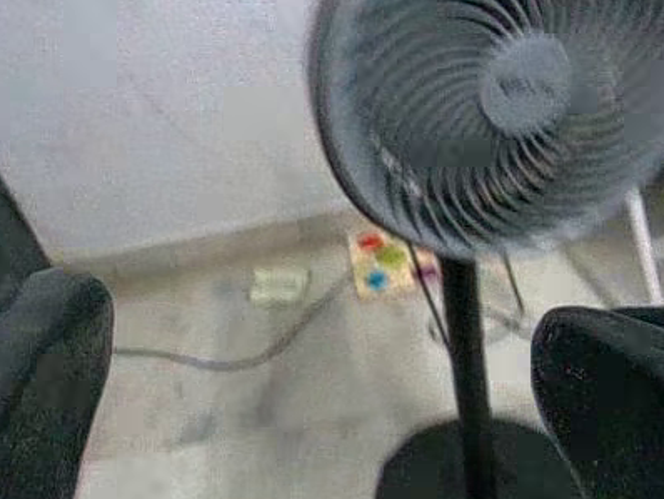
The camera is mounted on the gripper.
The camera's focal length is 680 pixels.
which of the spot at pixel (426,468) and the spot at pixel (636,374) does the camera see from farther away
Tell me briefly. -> The spot at pixel (426,468).
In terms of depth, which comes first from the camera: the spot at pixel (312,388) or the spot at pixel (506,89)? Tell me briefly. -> That would be the spot at pixel (506,89).
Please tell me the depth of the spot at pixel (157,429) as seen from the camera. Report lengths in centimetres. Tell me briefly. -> Looks like 107.2 cm.
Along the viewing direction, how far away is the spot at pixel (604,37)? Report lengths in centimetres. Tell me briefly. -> It's 44.7 cm away.
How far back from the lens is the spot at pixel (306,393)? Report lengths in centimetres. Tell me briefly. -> Its depth is about 108.0 cm.
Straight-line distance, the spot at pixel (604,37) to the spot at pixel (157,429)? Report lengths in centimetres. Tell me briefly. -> roughly 88.2 cm
